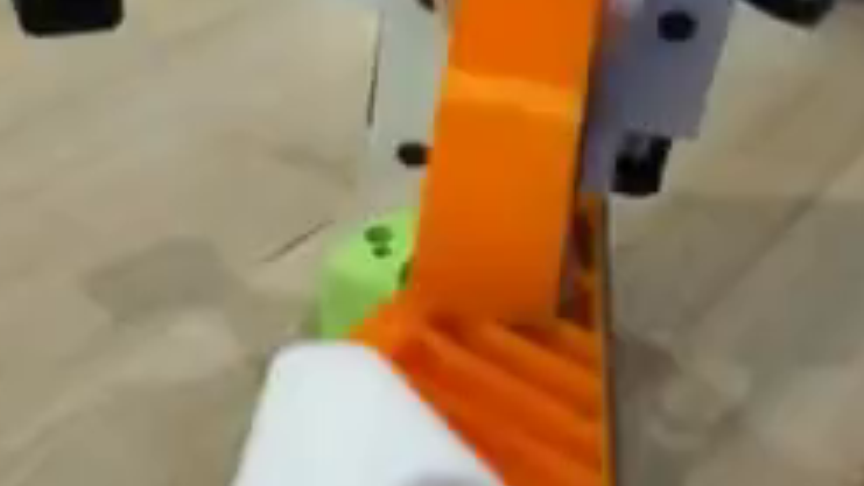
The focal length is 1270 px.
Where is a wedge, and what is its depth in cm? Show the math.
Position in the image: (515, 141)
Edges: (436, 113), (581, 136)
Span in pixels = sqrt((581 - 436)**2 + (136 - 113)**2) = 147 px
Physical span ~ 1.8 cm
Distance = focal length * physical span / span in pixels = 1270 * 1.8 / 147 = 15.6 cm
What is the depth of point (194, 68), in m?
0.541
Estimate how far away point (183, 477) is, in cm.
36.2
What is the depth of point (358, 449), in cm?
16.5
